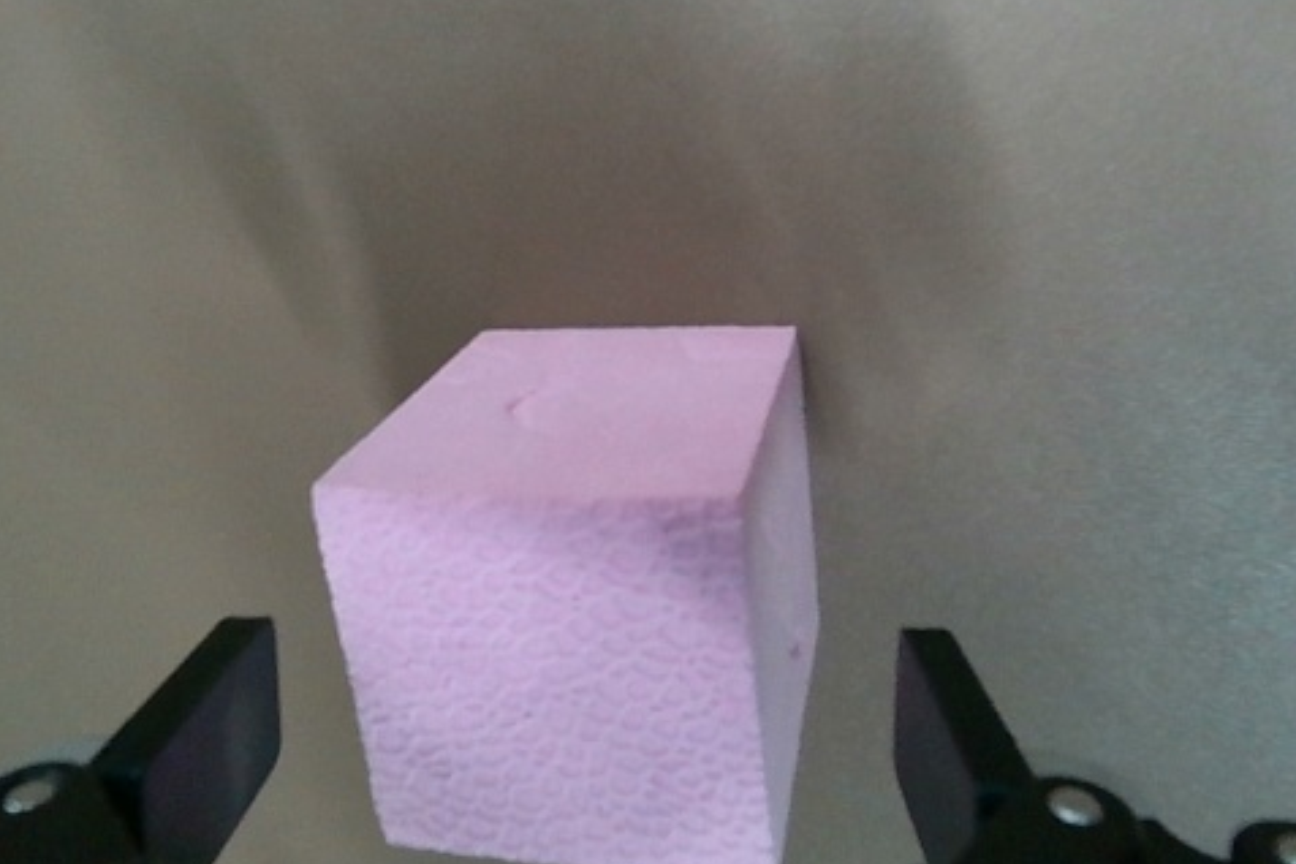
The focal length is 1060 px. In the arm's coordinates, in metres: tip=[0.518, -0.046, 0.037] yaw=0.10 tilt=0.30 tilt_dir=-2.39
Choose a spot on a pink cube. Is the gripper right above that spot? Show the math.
Pink cube: at (582, 609)
Going straight down, the gripper lands at: (589, 681)
Gap right in the picture ≈ 0.006 m
Gap up in the picture ≈ 0.027 m
Picture right, in the arm's axes = (cos(yaw), sin(yaw)) = (cos(0.10), sin(0.10)) = (0.995, 0.100)
Picture up, in the arm's axes = (-sin(yaw), cos(yaw)) = (-0.100, 0.995)
Move = gap right · picture right + gap up · picture up = 0.006 · (0.995, 0.100) + 0.027 · (-0.100, 0.995) = (0.003, 0.027) m
Target = tip + move = (0.518, -0.046) + (0.003, 0.027) = (0.521, -0.019) m
Distance to move = √(0.003² + 0.027²) = 0.027 m
Lined up (within 0.02 m)? 0.027 ≥ 0.02, so no
